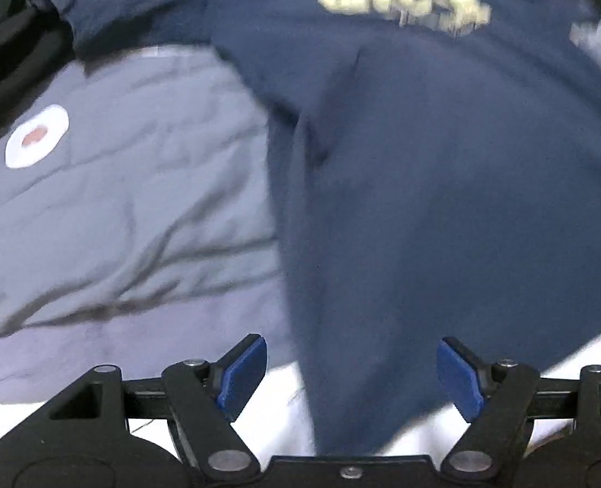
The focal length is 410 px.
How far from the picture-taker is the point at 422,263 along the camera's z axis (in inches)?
9.64

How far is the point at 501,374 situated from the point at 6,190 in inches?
13.45

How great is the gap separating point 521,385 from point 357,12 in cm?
40.6

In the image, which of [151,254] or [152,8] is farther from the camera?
[152,8]

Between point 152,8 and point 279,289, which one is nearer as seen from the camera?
point 279,289

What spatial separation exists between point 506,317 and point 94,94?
37.8cm

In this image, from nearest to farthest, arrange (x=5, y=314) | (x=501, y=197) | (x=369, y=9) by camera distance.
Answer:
(x=5, y=314) < (x=501, y=197) < (x=369, y=9)

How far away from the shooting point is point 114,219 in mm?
253

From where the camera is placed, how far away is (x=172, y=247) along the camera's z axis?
25.0 centimetres

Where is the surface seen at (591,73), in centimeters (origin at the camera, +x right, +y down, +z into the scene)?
(34.3, -20.9, 36.7)

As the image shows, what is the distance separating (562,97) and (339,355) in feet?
1.149

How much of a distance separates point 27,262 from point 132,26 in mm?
233

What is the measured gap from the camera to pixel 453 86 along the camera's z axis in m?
0.313

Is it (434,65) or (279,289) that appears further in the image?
(434,65)

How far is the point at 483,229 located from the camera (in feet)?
0.858

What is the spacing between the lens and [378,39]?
331 millimetres

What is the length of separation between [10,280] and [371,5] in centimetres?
42.9

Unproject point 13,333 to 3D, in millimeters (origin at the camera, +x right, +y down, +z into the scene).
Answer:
(-196, 59, 221)

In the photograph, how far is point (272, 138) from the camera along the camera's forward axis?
0.295 meters

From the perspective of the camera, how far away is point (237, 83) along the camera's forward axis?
1.061 ft

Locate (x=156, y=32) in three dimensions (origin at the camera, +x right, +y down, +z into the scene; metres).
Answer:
(-0.143, -0.200, 0.336)

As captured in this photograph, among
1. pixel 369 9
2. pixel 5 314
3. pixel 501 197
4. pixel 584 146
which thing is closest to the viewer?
pixel 5 314

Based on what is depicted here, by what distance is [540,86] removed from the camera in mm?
344
